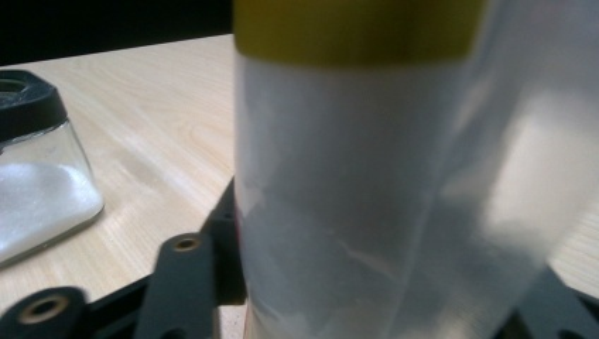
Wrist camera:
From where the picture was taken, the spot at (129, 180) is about 23 centimetres away.
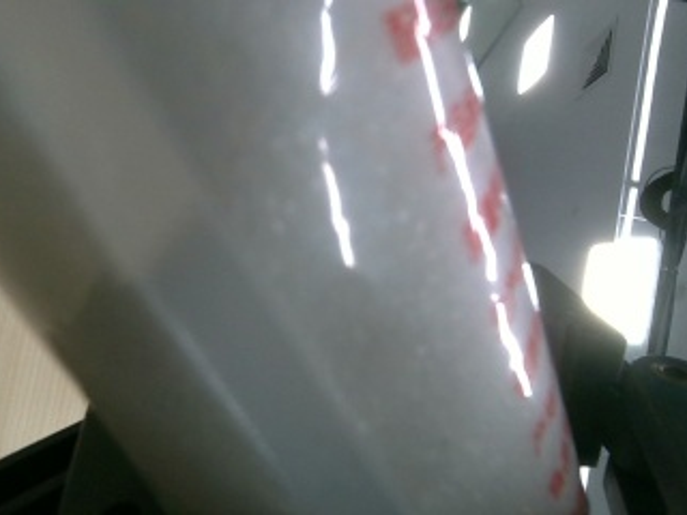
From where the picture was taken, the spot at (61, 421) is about 31 centimetres away.
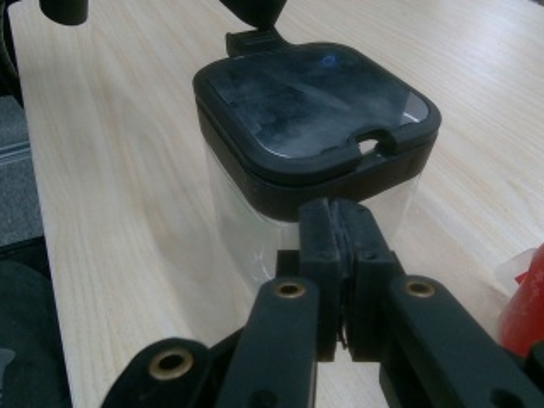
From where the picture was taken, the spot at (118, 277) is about 18 centimetres away.
